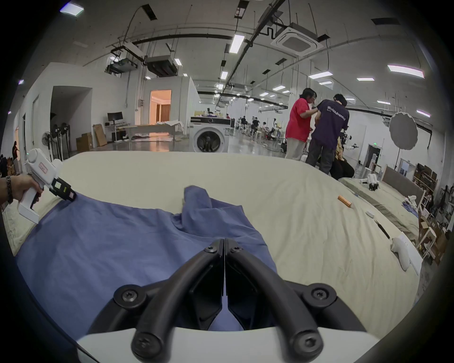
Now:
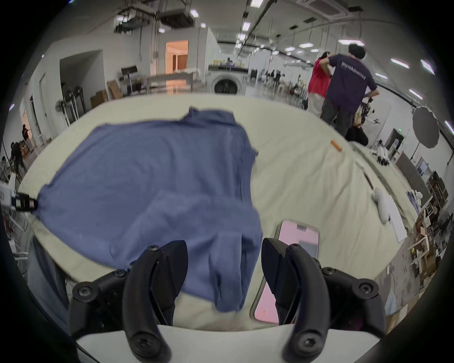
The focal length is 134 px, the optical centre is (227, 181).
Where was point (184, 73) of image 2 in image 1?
[167, 125]
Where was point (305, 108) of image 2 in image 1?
[285, 152]
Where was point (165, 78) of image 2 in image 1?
[148, 129]
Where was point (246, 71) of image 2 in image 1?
[228, 122]
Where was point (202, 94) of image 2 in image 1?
[188, 154]
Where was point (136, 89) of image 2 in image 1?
[120, 137]
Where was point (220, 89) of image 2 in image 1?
[202, 142]
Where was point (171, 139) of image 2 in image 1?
[149, 250]
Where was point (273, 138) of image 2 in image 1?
[290, 223]
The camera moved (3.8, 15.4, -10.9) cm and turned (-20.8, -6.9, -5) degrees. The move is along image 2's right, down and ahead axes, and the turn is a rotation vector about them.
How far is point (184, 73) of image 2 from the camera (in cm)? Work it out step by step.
Same point in image 1: (167, 125)
Lens distortion: too large to triangulate
Estimated depth ~ 141.3 cm
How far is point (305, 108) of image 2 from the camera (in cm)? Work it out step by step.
Same point in image 1: (285, 152)
Lens distortion: too large to triangulate
Estimated depth ~ 367.2 cm
